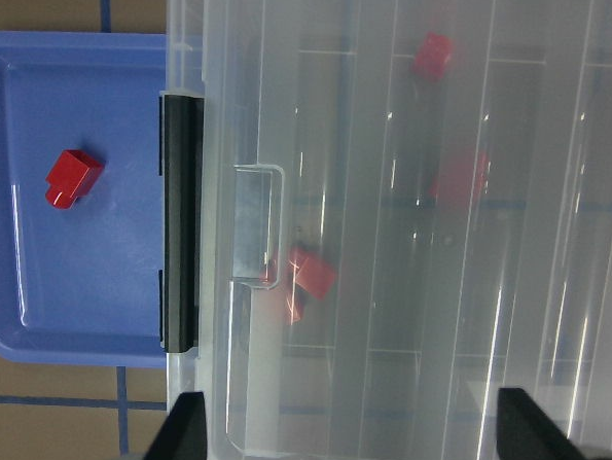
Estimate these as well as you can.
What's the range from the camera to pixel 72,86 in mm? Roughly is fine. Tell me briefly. The camera is 475 millimetres from pixel 72,86.
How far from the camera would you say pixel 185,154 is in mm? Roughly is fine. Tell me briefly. About 308 millimetres from the camera.
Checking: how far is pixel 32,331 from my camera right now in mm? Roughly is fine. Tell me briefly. The depth is 516 millimetres.
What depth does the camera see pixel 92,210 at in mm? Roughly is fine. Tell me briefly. Close to 496 millimetres.
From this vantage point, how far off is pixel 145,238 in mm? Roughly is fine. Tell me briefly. 498 millimetres.
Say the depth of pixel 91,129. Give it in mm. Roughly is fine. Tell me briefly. About 482 millimetres.
